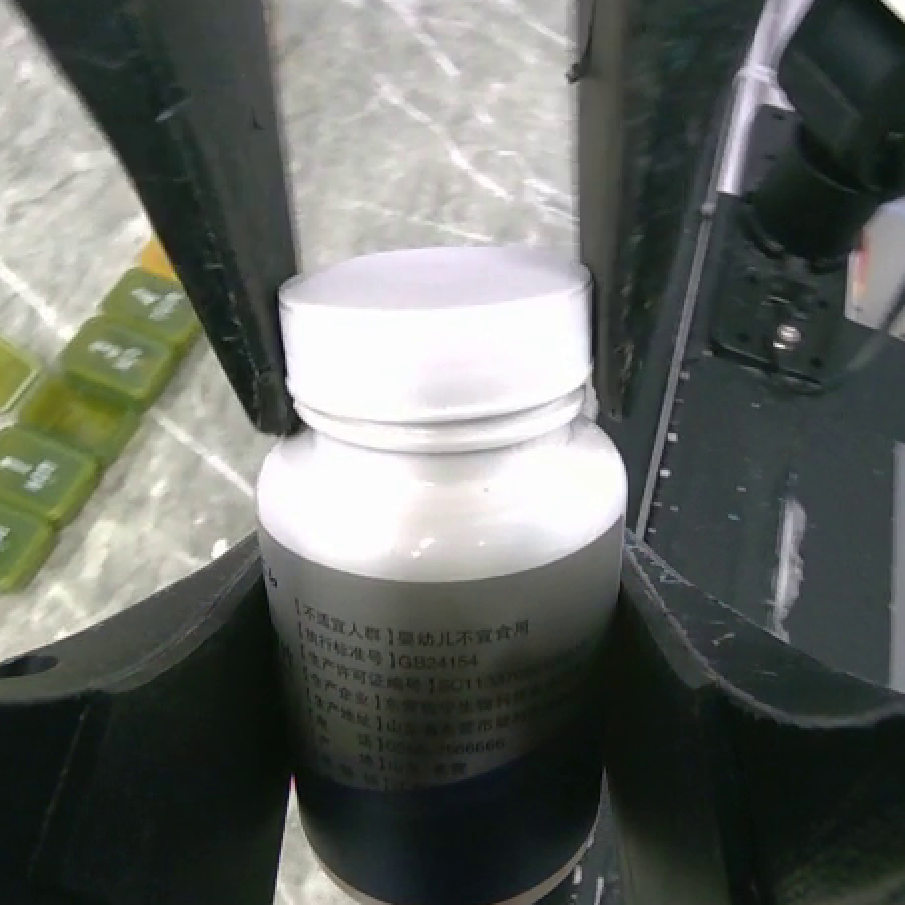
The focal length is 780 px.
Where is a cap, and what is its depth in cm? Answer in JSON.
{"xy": [435, 335], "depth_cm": 8.1}
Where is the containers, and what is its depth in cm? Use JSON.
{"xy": [54, 433], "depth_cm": 31.6}
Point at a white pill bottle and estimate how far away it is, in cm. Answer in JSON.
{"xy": [443, 573], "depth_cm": 8.5}
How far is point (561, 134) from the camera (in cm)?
46.4
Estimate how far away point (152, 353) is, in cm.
33.0
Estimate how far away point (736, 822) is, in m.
0.062
